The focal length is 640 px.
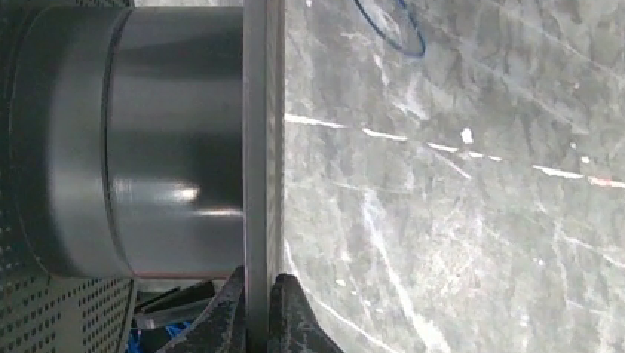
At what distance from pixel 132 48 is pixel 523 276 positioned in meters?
0.261

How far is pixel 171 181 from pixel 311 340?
0.210 feet

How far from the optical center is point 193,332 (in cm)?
10.1

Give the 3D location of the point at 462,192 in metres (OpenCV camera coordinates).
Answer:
(0.082, 0.009, 0.353)

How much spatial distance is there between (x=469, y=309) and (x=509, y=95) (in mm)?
123

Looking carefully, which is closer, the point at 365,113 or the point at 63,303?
the point at 63,303

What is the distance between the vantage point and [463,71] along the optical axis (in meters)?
0.339

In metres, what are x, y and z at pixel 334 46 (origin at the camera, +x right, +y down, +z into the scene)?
(0.013, -0.075, 0.378)

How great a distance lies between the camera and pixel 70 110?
0.478 ft

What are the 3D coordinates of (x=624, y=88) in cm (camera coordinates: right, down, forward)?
(14.3, -4.0, 29.9)

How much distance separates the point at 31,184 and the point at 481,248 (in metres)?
0.264

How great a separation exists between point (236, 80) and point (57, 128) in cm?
4.2

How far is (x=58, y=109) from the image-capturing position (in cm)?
14.5

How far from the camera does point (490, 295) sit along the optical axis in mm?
357

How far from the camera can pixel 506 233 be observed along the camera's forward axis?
0.344 meters

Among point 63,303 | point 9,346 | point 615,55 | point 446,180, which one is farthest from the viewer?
point 446,180

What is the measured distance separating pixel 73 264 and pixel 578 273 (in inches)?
10.27

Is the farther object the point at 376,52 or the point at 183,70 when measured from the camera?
the point at 376,52

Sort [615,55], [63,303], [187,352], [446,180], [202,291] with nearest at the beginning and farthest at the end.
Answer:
[187,352] < [63,303] < [615,55] < [446,180] < [202,291]

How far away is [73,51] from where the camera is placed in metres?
0.149

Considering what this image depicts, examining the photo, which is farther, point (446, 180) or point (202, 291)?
point (202, 291)

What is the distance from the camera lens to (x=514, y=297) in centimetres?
34.9

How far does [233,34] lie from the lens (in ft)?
0.511
